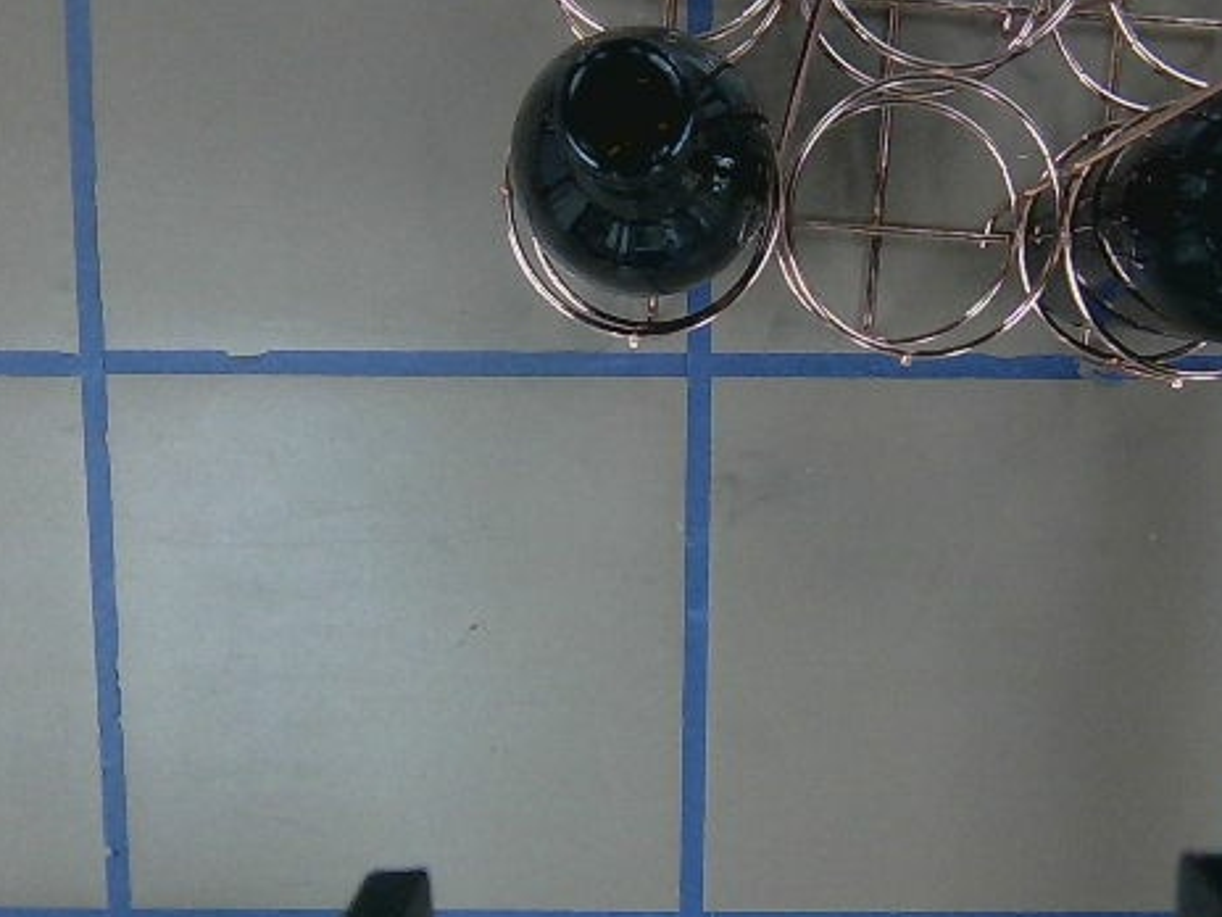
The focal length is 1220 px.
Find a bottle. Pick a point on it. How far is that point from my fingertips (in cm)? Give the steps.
Where the fingertips would meet: pixel (798, 887), depth ≈ 16.0 cm
Bottle: pixel (643, 154), depth ≈ 23.4 cm
Forward = object depth - fingertip depth = 23.4 - 16.0 = 7.4 cm
Right of the fingertips ≈ -2.5 cm
Down from the fingertips ≈ -11.3 cm
Straight-line distance = √(forward² + right² + down²) = √(7.4² + (-2.5)² + (-11.3)²) = 13.7 cm
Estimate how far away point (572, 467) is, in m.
0.50
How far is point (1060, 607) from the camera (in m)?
0.51
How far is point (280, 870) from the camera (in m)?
0.52
